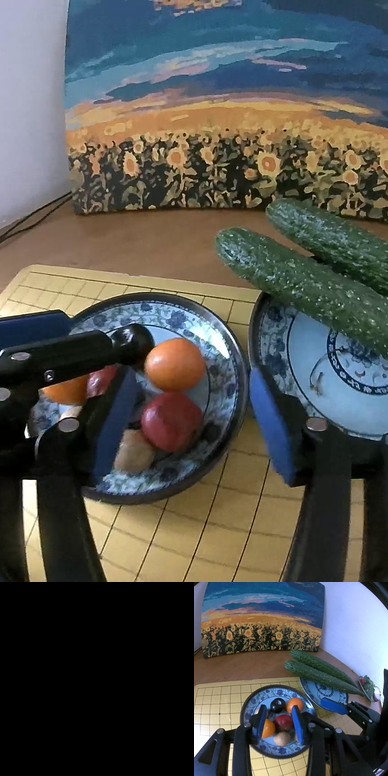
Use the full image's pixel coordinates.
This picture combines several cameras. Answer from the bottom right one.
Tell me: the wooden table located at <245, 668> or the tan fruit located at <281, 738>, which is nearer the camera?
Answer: tan fruit
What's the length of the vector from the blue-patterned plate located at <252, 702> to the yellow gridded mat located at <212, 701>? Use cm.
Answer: 9.0
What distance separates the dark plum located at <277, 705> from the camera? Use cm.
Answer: 14.7
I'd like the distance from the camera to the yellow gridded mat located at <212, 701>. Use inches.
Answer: 5.1
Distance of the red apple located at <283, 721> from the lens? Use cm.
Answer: 12.9
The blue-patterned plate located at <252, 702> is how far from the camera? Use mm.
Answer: 154
